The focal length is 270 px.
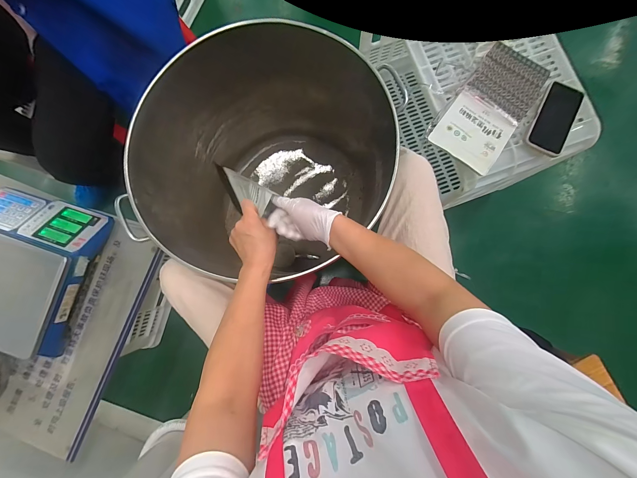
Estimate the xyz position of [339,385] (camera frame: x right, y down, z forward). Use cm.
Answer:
(2.1, 14.9, 27.7)

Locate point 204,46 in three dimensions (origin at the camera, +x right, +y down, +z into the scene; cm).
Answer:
(-22.9, -38.6, 54.4)

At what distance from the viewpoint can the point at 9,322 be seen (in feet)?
2.009

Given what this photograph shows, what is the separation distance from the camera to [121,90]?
58.2 centimetres

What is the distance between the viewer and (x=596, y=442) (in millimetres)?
147

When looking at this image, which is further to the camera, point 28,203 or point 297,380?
point 28,203

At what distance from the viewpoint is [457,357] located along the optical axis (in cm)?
26.4

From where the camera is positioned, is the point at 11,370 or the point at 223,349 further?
the point at 11,370

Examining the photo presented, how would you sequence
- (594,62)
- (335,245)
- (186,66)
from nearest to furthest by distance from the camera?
(335,245) < (186,66) < (594,62)

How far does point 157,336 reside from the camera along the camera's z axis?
970 millimetres

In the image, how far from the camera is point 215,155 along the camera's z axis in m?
0.837

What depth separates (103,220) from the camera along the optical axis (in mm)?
637

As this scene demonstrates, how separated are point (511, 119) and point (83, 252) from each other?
0.968m

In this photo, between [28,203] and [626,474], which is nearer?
[626,474]

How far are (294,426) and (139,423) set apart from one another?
1.159m

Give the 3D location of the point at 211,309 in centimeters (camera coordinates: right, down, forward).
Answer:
(-20.3, 13.4, 51.6)

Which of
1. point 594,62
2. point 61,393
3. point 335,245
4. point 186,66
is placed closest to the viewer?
point 335,245

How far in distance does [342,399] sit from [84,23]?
81.3cm

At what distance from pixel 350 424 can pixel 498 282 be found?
3.109 ft

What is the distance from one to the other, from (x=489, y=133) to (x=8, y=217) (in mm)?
1073

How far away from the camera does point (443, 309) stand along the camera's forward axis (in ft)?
1.074

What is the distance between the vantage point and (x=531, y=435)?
6.40 inches

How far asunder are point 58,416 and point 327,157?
1.036m
